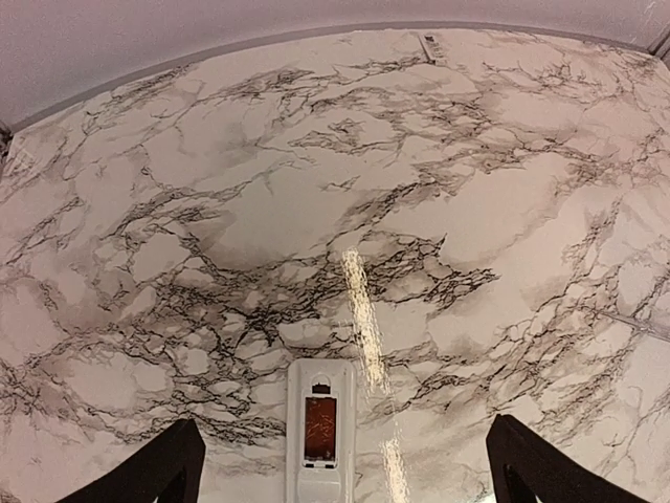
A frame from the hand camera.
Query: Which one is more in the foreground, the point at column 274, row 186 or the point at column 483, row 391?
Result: The point at column 483, row 391.
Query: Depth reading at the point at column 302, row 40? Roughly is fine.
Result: 36 centimeters.
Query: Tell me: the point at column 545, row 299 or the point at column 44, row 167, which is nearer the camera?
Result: The point at column 545, row 299.
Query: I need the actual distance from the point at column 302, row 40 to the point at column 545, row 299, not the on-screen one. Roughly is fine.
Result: 38 centimeters.
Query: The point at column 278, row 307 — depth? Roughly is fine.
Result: 27 centimeters.
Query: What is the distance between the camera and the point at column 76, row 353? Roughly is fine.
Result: 25 centimeters.
